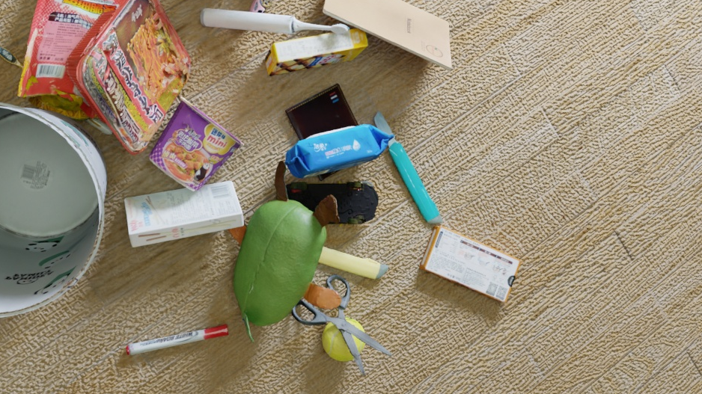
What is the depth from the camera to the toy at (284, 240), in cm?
96.8
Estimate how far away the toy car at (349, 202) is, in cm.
103.9
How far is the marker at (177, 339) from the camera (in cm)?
99.4
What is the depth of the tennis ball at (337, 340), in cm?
102.7
